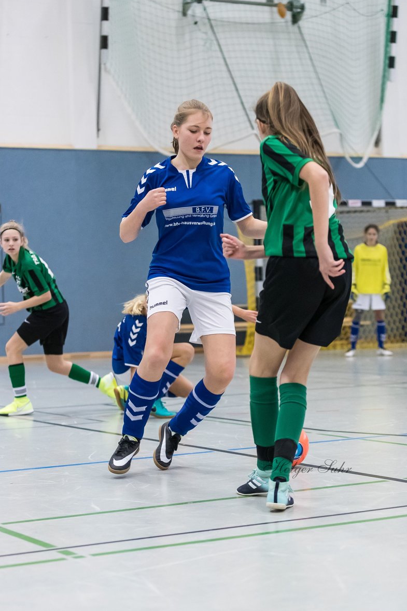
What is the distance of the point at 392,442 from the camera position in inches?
178

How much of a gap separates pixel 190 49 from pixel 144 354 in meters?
9.96

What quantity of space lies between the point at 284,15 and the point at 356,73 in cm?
143

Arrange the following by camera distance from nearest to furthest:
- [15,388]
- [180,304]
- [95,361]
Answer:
[180,304] < [15,388] < [95,361]

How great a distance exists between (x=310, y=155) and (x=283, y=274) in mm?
422

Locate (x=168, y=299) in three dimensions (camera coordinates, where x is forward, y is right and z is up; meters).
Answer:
(3.67, -0.15, 0.02)

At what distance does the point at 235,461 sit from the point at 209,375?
22.5 inches

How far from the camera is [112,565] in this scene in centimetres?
238

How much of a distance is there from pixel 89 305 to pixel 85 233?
1043mm

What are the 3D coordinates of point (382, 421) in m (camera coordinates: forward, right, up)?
(5.33, 1.09, -0.70)

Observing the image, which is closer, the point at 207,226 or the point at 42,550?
the point at 42,550

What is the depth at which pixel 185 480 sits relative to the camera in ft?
12.0

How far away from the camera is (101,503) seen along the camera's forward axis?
10.5 ft

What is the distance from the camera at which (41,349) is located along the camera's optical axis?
40.6ft

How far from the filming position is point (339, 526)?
280cm

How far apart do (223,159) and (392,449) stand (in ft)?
31.6

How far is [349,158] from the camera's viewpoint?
1428cm

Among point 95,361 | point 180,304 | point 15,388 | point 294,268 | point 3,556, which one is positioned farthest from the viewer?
point 95,361

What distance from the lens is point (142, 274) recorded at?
42.9 feet

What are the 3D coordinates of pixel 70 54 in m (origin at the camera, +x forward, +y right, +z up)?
(12.32, -1.87, 3.53)

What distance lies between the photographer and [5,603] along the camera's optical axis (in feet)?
6.84

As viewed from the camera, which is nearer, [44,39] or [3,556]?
[3,556]

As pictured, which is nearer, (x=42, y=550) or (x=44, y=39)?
(x=42, y=550)
